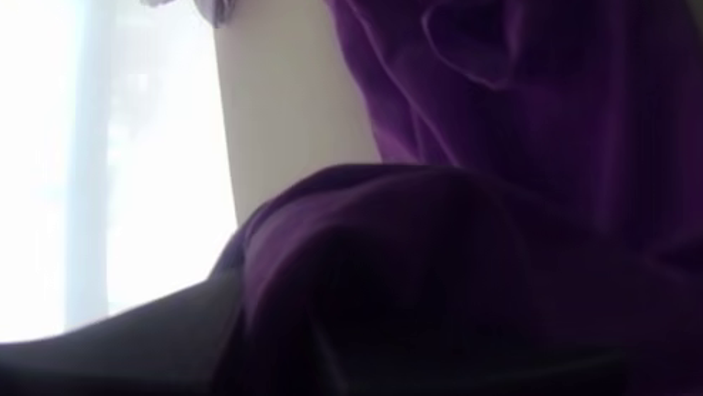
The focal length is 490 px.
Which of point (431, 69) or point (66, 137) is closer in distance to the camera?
point (431, 69)

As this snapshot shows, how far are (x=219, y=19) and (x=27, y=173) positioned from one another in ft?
1.09

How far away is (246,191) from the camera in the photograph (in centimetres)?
48.4

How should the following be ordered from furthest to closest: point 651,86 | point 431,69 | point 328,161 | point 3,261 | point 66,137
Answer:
point 66,137
point 3,261
point 328,161
point 431,69
point 651,86

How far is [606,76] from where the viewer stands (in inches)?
5.69

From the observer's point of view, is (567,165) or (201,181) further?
(201,181)

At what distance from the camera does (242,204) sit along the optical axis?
493mm

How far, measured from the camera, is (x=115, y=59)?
0.68 meters

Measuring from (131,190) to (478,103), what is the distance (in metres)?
0.55

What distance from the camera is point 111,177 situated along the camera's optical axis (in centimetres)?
61.5

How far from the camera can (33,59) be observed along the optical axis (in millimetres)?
612

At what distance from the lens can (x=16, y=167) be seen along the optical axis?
21.56 inches

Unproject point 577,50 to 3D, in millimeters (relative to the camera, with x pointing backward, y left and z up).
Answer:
(-154, -81, 48)

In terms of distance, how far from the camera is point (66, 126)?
60.7cm

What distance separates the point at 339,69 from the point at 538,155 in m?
0.20

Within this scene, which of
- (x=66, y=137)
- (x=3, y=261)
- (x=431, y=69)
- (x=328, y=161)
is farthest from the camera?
(x=66, y=137)

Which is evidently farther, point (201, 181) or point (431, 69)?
point (201, 181)

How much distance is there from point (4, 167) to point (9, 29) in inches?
9.88

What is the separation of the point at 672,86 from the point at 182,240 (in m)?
0.57

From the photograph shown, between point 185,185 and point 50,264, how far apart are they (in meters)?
0.21

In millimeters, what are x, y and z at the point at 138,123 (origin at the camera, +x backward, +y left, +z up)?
(-649, 302, 104)

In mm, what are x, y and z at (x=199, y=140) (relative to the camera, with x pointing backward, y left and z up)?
(-648, 207, 78)

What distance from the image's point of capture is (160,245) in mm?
597
